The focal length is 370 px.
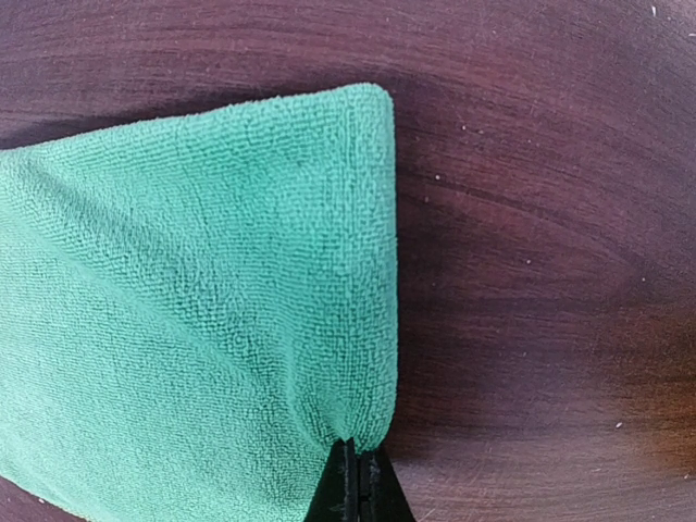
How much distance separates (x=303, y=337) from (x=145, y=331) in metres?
0.053

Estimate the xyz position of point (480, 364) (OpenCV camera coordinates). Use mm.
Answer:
(38, 31, 102)

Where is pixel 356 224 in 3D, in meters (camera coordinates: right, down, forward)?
(0.001, -0.008, 0.084)

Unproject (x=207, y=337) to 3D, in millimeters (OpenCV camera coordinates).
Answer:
(-42, 23, 99)

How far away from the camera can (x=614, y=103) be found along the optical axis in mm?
94

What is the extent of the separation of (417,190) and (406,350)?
0.148 feet

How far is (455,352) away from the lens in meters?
0.102

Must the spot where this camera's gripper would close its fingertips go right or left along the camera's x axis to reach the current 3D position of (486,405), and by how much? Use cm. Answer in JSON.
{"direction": "right", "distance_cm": 4.0}

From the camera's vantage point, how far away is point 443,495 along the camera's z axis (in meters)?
0.107

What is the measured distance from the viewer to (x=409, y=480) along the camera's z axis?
0.349 ft

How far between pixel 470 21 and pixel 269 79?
0.212 ft

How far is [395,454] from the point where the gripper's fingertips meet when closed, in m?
0.019

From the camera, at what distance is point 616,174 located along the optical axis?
9.6 centimetres

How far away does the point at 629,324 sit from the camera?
0.327ft

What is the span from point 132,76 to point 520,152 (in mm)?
127

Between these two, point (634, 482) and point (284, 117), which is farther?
point (634, 482)

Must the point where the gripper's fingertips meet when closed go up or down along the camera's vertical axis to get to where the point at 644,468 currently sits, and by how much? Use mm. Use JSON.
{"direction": "down", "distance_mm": 34}

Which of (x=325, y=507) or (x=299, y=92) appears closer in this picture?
(x=325, y=507)

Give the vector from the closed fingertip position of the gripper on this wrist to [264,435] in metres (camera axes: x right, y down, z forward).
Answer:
(-0.029, -0.001, 0.009)

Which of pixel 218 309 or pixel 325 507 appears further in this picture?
pixel 218 309

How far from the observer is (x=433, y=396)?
0.104 m

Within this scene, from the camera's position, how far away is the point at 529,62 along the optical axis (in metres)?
0.094

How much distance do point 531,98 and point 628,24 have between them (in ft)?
0.204

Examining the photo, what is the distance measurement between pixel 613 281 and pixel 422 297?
0.214ft

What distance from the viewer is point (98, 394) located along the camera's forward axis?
10.2cm
